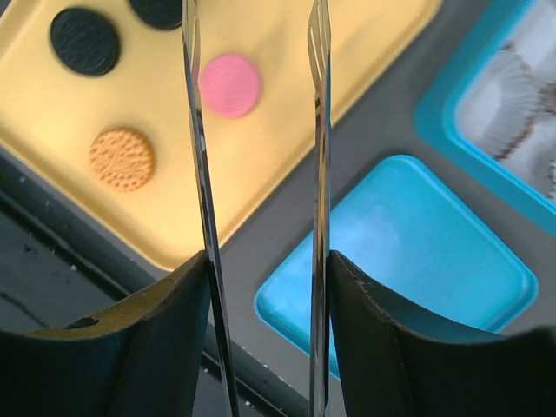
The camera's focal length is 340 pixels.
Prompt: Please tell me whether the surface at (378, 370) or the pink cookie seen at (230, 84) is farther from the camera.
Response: pink cookie seen at (230, 84)

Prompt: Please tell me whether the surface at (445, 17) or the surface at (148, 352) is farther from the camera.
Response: surface at (445, 17)

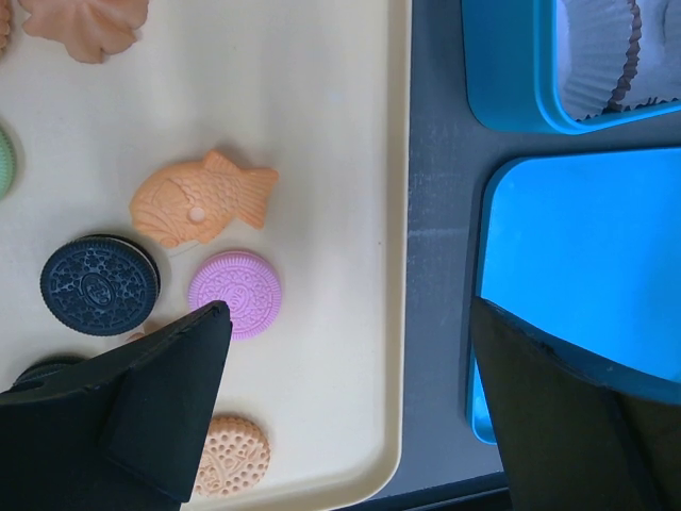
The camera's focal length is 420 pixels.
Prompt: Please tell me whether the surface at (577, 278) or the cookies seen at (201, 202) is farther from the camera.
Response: surface at (577, 278)

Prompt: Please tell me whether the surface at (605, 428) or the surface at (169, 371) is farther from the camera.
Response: surface at (169, 371)

